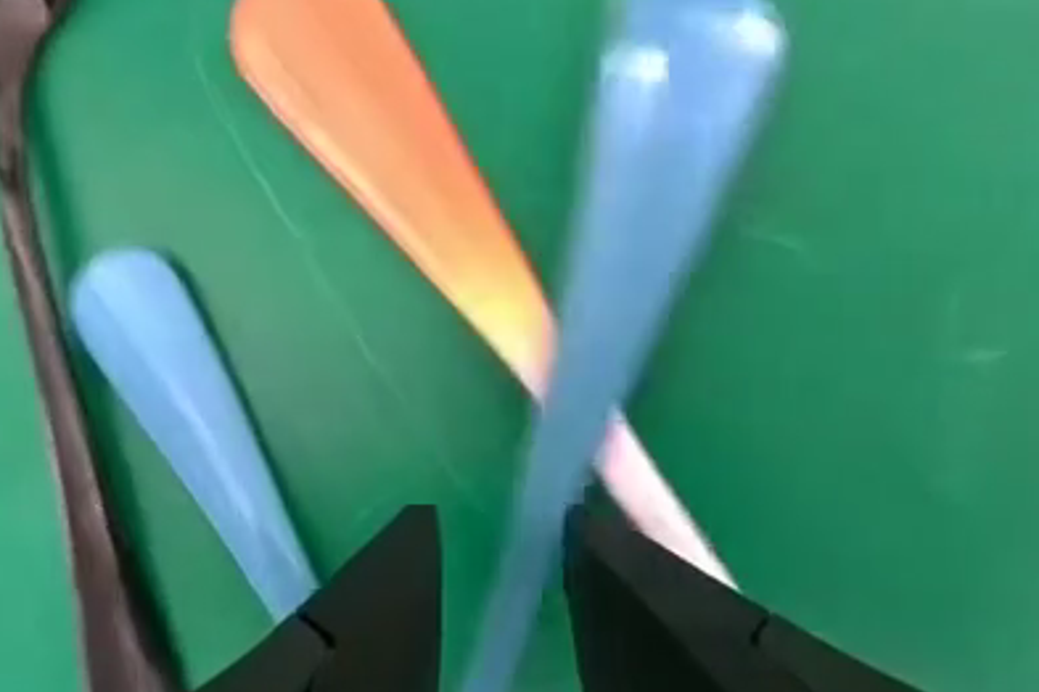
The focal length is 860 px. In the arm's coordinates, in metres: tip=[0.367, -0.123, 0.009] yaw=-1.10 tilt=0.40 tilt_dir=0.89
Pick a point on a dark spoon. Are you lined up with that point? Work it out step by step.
Dark spoon: at (3, 19)
Going straight down, the gripper lands at: (507, 536)
Error right in the picture ≈ -0.072 m
Error up in the picture ≈ 0.075 m
Picture right, in the arm's axes = (cos(yaw), sin(yaw)) = (cos(-1.10), sin(-1.10)) = (0.454, -0.891)
Picture up, in the arm's axes = (-sin(yaw), cos(yaw)) = (0.891, 0.454)
Move = error right · picture right + error up · picture up = -0.072 · (0.454, -0.891) + 0.075 · (0.891, 0.454) = (0.034, 0.098) m
Goal = tip + move = (0.367, -0.123) + (0.034, 0.098) = (0.401, -0.025) m
Distance to move = √(0.034² + 0.098²) = 0.104 m
Lined up (within 0.02 m)? 0.104 ≥ 0.02, so no
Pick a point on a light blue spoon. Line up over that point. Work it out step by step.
Light blue spoon: at (612, 310)
Going straight down, the gripper lands at: (507, 536)
Error right in the picture ≈ 0.015 m
Error up in the picture ≈ 0.031 m
Picture right, in the arm's axes = (cos(yaw), sin(yaw)) = (cos(-1.10), sin(-1.10)) = (0.454, -0.891)
Picture up, in the arm's axes = (-sin(yaw), cos(yaw)) = (0.891, 0.454)
Move = error right · picture right + error up · picture up = 0.015 · (0.454, -0.891) + 0.031 · (0.891, 0.454) = (0.034, 0.001) m
Goal = tip + move = (0.367, -0.123) + (0.034, 0.001) = (0.401, -0.122) m
Distance to move = √(0.034² + 0.001²) = 0.034 m
Lined up before moving (within 0.02 m)? 0.034 ≥ 0.02, so no
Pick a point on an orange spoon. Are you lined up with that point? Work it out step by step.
Orange spoon: at (392, 151)
Going straight down, the gripper lands at: (507, 536)
Error right in the picture ≈ -0.014 m
Error up in the picture ≈ 0.053 m
Picture right, in the arm's axes = (cos(yaw), sin(yaw)) = (cos(-1.10), sin(-1.10)) = (0.454, -0.891)
Picture up, in the arm's axes = (-sin(yaw), cos(yaw)) = (0.891, 0.454)
Move = error right · picture right + error up · picture up = -0.014 · (0.454, -0.891) + 0.053 · (0.891, 0.454) = (0.041, 0.037) m
Goal = tip + move = (0.367, -0.123) + (0.041, 0.037) = (0.408, -0.086) m
Distance to move = √(0.041² + 0.037²) = 0.055 m
Lined up (within 0.02 m)? 0.055 ≥ 0.02, so no
